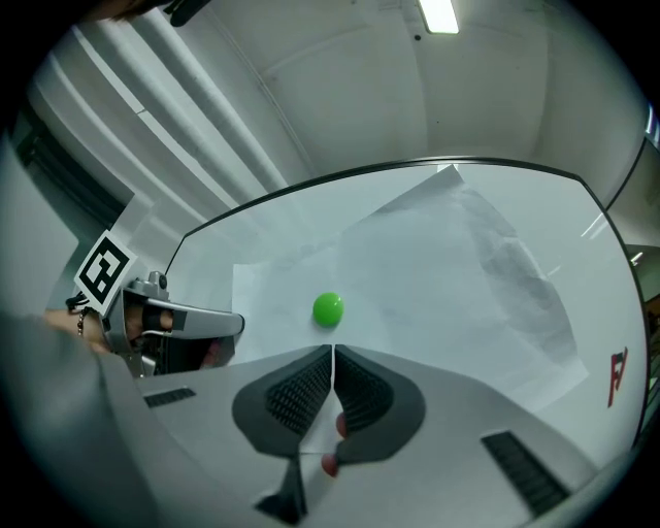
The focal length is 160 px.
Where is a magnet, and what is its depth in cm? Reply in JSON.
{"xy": [328, 308], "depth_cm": 13.5}
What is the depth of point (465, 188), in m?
0.149
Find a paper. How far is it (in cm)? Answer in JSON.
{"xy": [443, 278], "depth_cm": 11.7}
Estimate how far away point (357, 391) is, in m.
0.077
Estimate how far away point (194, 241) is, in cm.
38.2
